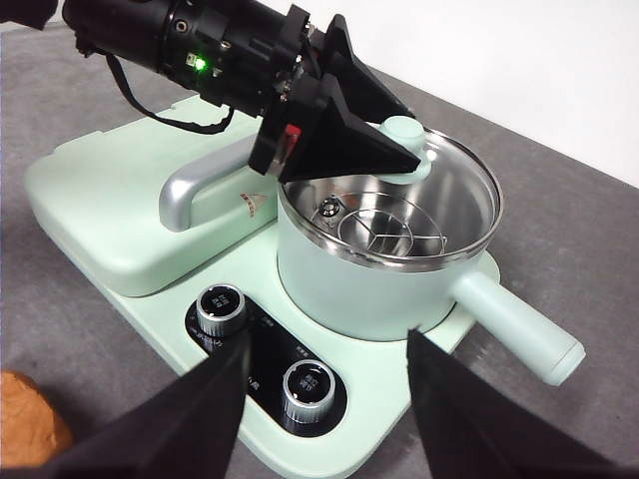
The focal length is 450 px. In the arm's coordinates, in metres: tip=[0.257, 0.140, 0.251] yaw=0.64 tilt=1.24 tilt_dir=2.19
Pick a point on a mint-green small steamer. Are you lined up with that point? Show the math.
Mint-green small steamer: pixel (369, 270)
Spot straight below the gripper: below the picture
Offset right in the picture ≈ 0.031 m
Offset up in the picture ≈ 0.120 m
Picture right, in the arm's axes = (cos(yaw), sin(yaw)) = (cos(0.64), sin(0.64)) = (0.802, 0.597)
Picture up, in the arm's axes = (-sin(yaw), cos(yaw)) = (-0.597, 0.802)
Move = offset right × picture right + offset up × picture up = 0.031 × (0.802, 0.597) + 0.120 × (-0.597, 0.802) = (-0.047, 0.115) m
Goal = tip + move = (0.257, 0.140) + (-0.047, 0.115) = (0.210, 0.255) m
Length of the move = √((-0.047)² + 0.115²) = 0.124 m
Lined up (within 0.02 m)? 0.124 ≥ 0.02, so no
